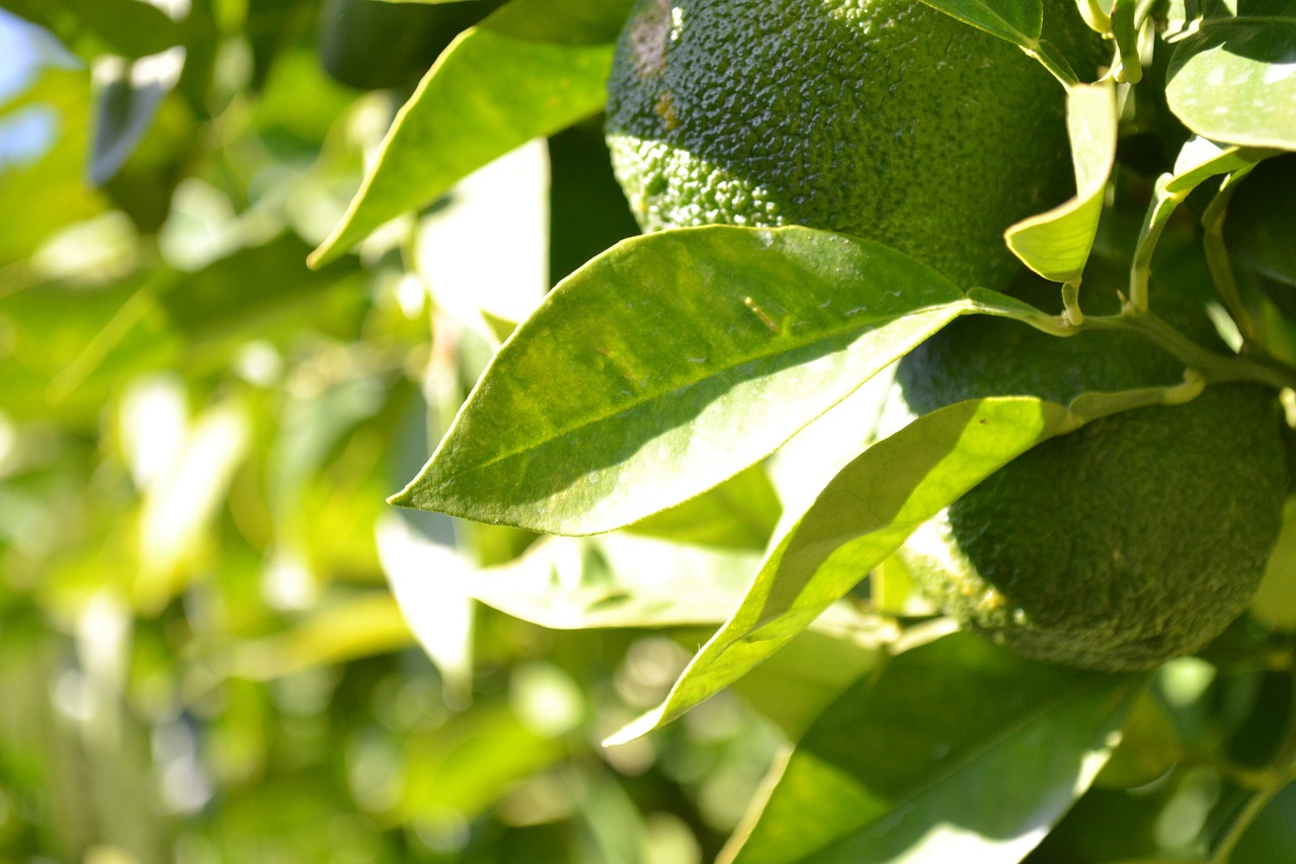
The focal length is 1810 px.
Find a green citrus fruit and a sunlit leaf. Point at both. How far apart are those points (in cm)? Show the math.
Green citrus fruit: pixel (1100, 499), depth ≈ 26.3 cm
Sunlit leaf: pixel (676, 382), depth ≈ 24.5 cm
Gap across the image ≈ 6.4 cm
Depth gap = 26.3 - 24.5 = 1.8 cm
Distance = √(gap across the image² + depth gap²) = √(6.4² + 1.8²) = 6.6 cm
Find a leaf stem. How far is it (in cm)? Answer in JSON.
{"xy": [1222, 258], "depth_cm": 26.9}
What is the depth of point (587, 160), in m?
0.33
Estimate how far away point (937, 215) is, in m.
0.26
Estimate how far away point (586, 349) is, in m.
0.24
